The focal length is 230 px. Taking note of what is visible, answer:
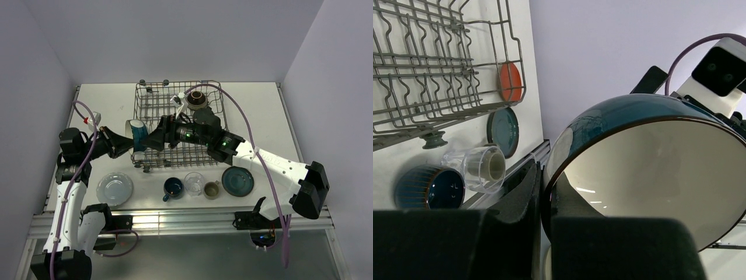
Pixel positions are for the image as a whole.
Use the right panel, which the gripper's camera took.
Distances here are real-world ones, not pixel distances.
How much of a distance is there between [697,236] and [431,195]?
374 millimetres

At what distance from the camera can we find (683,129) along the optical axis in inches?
5.23

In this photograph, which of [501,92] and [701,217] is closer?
[701,217]

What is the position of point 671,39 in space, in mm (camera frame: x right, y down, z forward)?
(372, -337, 743)

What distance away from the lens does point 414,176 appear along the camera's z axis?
316 millimetres

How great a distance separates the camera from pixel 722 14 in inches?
27.23

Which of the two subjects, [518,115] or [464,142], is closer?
[464,142]

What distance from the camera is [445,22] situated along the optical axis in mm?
408

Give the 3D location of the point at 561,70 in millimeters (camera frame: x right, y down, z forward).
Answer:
(8, -269, 862)

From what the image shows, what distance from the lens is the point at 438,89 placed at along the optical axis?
0.387 metres

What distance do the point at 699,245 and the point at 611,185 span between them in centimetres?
6.4

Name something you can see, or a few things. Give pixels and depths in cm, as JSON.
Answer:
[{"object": "orange-red plate", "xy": [511, 81], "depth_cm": 52.9}]

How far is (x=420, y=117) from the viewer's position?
357 millimetres

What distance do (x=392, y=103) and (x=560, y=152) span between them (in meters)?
0.310

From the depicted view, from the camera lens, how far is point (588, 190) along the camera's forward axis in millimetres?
161

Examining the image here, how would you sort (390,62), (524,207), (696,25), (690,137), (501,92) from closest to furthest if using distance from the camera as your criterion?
(524,207) < (690,137) < (390,62) < (501,92) < (696,25)

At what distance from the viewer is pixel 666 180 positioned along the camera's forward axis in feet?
0.517

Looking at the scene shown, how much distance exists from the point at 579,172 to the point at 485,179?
0.343 meters
